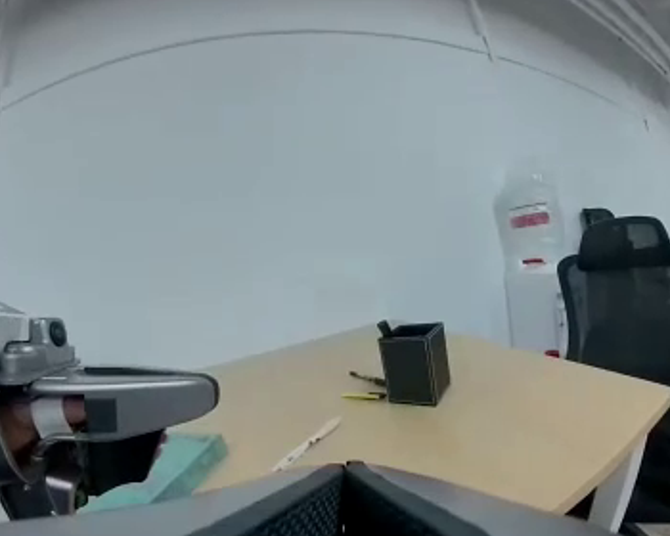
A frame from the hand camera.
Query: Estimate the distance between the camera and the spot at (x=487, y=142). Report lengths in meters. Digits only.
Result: 1.37
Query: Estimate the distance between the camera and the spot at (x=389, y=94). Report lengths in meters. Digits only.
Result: 1.26
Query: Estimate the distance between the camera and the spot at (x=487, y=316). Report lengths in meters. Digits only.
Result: 1.29
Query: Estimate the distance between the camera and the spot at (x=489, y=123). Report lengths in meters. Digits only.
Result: 1.38
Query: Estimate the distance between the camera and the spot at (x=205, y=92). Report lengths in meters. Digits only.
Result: 1.08
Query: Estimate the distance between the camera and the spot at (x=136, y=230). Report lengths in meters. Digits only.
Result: 0.98
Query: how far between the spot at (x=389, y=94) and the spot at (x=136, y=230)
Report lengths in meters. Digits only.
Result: 1.20
